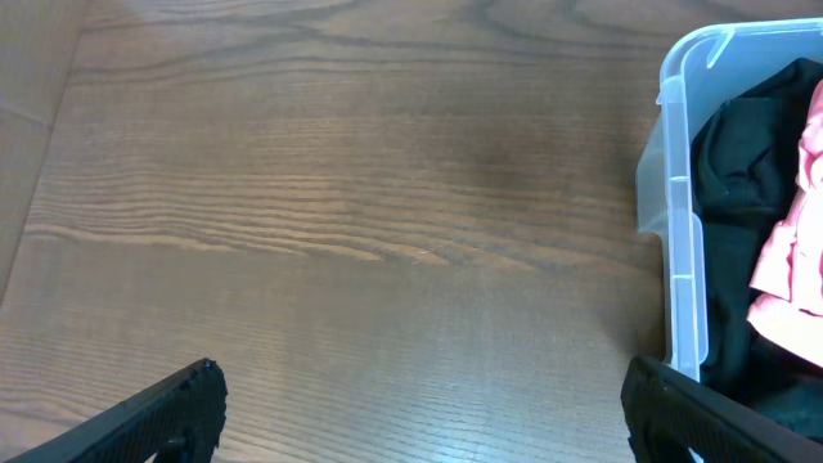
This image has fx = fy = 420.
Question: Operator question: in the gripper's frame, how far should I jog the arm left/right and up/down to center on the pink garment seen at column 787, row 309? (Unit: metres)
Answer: right by 0.205 m and down by 0.066 m

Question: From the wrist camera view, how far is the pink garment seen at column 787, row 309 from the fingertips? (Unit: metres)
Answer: ~0.244 m

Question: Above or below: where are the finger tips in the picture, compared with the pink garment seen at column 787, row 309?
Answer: below

